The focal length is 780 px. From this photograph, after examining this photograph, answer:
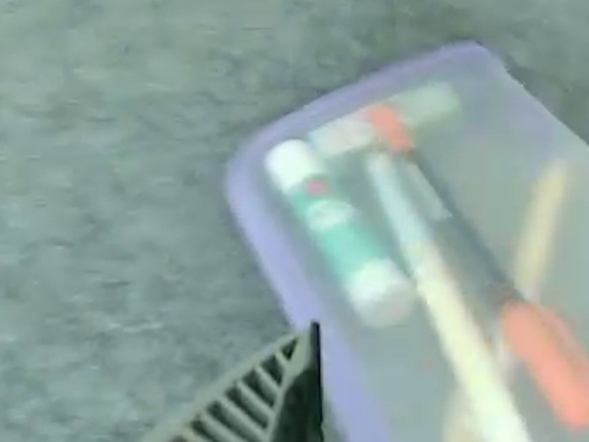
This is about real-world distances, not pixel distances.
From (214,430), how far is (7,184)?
238 mm

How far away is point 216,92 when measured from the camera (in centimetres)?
32.8

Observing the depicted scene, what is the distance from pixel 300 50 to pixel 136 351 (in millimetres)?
140

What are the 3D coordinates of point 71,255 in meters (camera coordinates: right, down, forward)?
(-0.085, 0.013, 0.313)

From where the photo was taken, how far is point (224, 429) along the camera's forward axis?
10.4 cm

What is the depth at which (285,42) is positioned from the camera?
33.4 centimetres

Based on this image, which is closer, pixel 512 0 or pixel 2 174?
pixel 2 174

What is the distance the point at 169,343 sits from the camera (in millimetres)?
309

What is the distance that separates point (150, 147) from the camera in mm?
322

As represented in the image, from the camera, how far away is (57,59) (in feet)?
1.068

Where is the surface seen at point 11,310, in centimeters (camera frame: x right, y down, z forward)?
(-10.5, 3.4, 30.8)

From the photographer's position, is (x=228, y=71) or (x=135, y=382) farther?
(x=228, y=71)

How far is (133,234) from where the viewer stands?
31.5cm

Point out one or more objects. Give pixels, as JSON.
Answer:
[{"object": "stationery", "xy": [429, 276]}]

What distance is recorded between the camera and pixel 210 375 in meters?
0.307

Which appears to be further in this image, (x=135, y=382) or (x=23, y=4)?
(x=23, y=4)

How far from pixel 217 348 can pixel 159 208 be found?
0.060m

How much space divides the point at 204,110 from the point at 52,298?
94 millimetres
